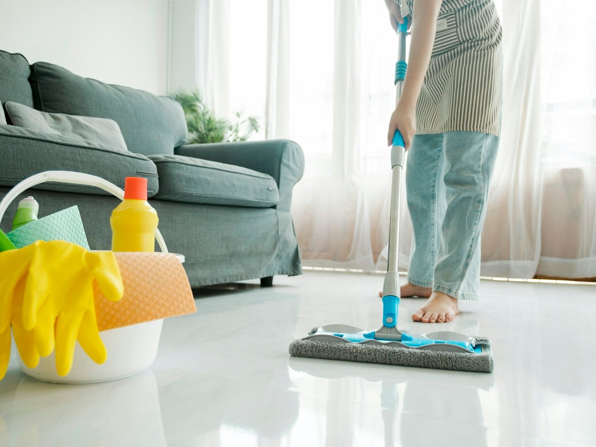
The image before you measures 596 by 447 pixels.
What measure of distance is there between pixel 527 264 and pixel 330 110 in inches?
58.8

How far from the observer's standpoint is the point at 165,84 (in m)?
4.02

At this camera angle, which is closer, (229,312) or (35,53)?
(229,312)

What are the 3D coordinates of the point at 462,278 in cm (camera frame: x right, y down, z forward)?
(49, 16, 147)

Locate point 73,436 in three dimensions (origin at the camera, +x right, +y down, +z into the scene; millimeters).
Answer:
(-260, 246, 575)

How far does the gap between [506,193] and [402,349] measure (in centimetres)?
203

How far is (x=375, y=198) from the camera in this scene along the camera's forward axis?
3.03 m

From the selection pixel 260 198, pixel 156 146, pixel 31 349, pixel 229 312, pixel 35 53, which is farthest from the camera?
pixel 35 53

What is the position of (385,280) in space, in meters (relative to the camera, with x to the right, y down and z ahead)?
(0.18, 0.12, 1.03)

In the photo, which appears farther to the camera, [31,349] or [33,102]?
[33,102]

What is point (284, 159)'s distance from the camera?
2.09 metres

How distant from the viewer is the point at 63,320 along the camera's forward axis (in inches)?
23.5

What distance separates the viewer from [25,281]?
603 mm

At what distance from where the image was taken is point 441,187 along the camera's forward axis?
1.71m

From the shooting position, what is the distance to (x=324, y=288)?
2120mm

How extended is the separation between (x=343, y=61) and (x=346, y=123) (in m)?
0.40

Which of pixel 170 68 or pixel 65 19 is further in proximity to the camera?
pixel 170 68

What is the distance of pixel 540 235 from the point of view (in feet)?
8.35

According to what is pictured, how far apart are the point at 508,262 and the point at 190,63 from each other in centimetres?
277

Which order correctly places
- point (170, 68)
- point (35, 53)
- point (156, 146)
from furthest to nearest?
point (170, 68), point (35, 53), point (156, 146)

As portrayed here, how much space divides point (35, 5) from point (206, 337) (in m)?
2.85

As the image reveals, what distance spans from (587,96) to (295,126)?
67.1 inches

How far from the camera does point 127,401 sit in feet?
2.27
